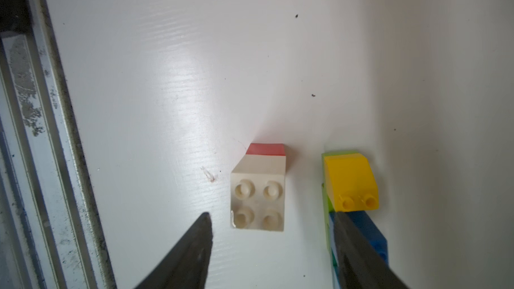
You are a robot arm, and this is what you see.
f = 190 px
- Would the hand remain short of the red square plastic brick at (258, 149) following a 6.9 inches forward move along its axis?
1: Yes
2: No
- 2: No
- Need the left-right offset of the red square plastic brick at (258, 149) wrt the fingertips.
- 0.5 inches left
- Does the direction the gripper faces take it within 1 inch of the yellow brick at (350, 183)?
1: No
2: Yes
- 1: No
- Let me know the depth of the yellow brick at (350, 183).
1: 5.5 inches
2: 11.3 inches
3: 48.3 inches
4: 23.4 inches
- 1: 5.5 inches
